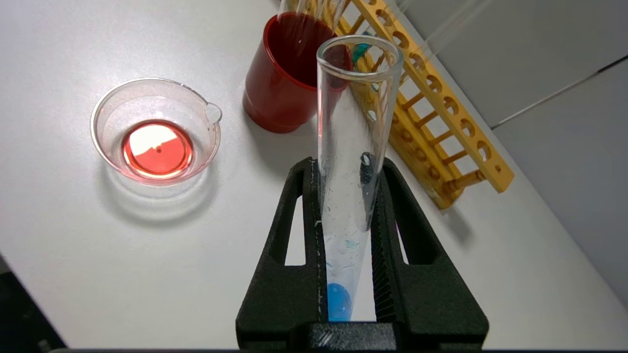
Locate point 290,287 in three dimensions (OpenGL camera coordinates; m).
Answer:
(-0.008, -0.039, -0.113)

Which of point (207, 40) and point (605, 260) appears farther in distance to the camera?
point (605, 260)

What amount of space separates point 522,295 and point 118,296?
0.463 meters

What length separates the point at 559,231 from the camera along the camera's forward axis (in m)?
0.512

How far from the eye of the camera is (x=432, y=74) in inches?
13.65

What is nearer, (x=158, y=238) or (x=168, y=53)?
(x=158, y=238)

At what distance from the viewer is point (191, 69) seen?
1.038ft

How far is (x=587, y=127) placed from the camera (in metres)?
0.434

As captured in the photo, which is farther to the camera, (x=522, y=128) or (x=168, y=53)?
(x=522, y=128)

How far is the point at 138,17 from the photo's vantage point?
12.17 inches

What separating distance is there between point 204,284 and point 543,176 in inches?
20.65

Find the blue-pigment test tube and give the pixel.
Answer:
[350, 161]

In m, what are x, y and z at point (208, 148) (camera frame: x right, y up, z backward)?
(-0.097, 0.026, -0.295)

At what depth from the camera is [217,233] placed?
273mm

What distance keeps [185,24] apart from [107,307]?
0.890 ft

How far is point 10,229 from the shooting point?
211 mm

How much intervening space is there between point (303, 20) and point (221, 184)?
0.163 meters

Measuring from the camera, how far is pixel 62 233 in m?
0.223
